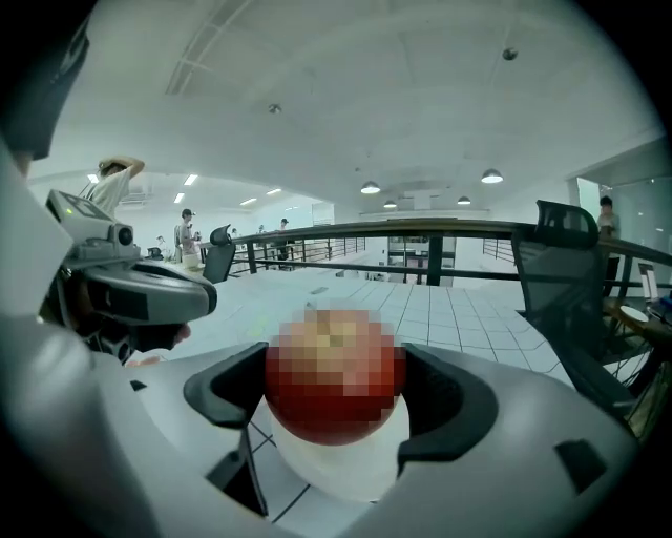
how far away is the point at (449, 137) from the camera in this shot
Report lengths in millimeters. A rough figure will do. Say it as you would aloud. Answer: Two thousand six hundred fifty-three millimetres.
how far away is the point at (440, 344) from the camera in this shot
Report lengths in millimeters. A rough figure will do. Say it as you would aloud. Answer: Two hundred fifty-four millimetres.
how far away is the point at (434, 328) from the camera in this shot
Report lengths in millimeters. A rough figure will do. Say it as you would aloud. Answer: Three hundred eight millimetres.
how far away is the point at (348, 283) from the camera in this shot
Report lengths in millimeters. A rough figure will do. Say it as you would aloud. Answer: Six hundred eighty-five millimetres.
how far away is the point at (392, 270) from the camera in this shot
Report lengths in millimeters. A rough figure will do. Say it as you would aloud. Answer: Seven hundred eighty-one millimetres.
